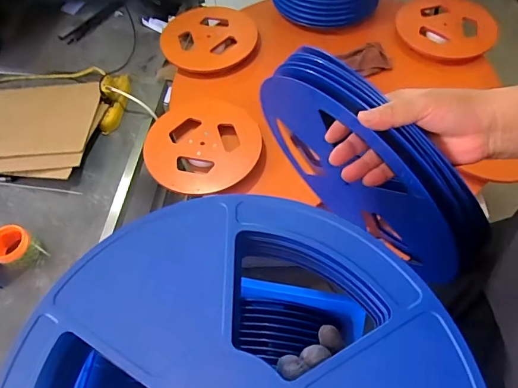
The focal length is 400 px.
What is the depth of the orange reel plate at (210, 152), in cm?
94.7
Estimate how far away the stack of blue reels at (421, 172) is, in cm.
47.7
